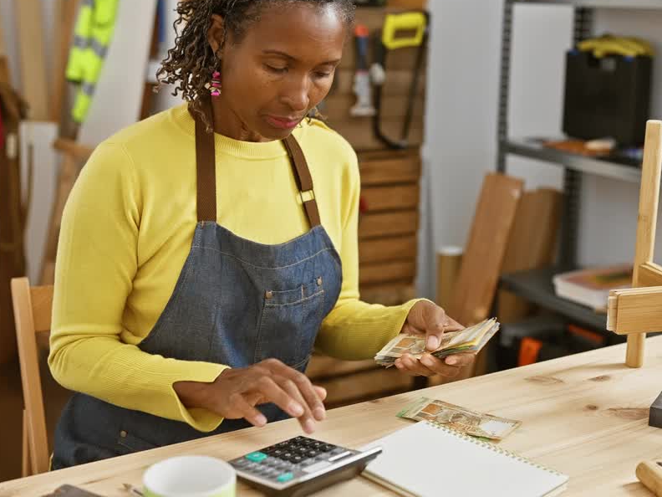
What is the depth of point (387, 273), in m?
3.746
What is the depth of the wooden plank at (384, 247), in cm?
372.7
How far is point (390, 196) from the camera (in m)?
3.693
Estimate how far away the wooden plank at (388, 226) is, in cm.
370.7
